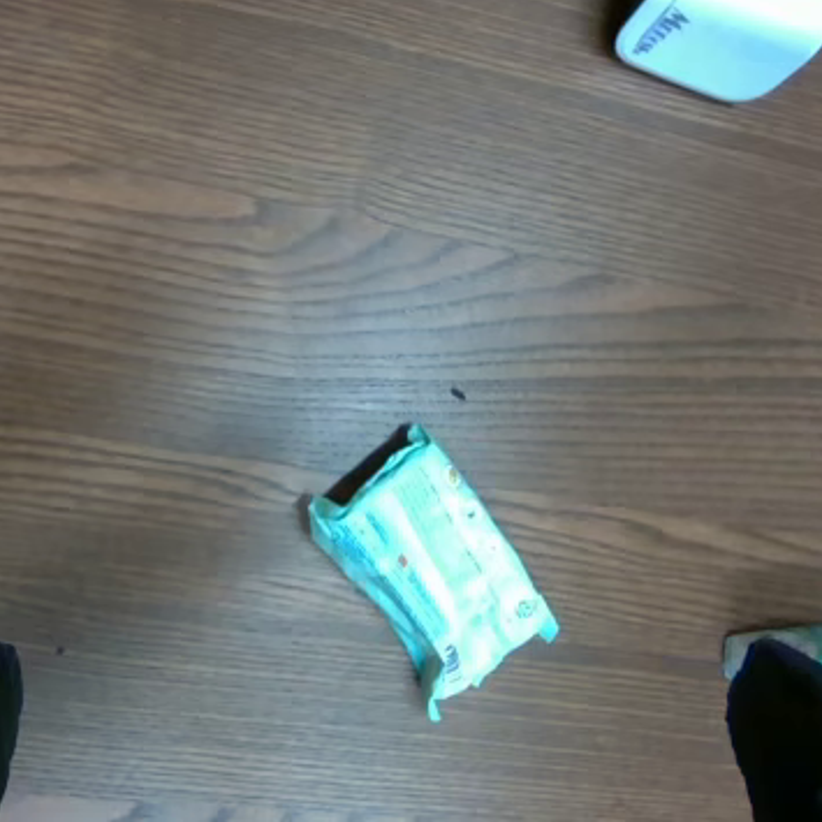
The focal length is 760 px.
Can you confirm the white scanner lies to the right of the end effector? (Y/N)
Answer:
Y.
is the gripper right of the teal tissue pack at x=404, y=529
(Y/N)
Answer:
N.
how far forward along the tool axis is the teal tissue pack at x=404, y=529 relative to the finger tips
Measure in cm.
Answer:
20.8
Is the white scanner still farther away than 70 cm along the line the tool tip is pointing? (Y/N)
Answer:
N.
